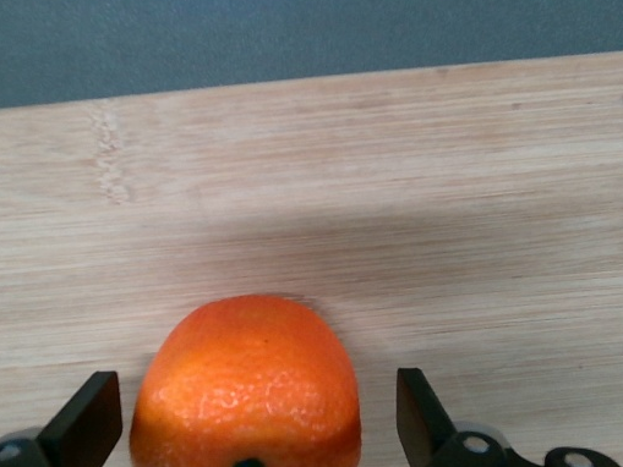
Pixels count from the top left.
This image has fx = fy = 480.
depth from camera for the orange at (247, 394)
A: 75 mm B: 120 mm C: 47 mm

B

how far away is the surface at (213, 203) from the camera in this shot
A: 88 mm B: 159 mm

B

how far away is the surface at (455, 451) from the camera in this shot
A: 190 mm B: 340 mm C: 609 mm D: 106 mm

D

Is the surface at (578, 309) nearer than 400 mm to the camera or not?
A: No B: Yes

B

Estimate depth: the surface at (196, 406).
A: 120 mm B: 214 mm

A

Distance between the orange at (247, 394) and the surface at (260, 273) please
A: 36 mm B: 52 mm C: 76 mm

B

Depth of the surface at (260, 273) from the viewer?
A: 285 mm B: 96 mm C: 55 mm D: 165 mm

D

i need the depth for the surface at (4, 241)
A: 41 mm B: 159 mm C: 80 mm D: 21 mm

B

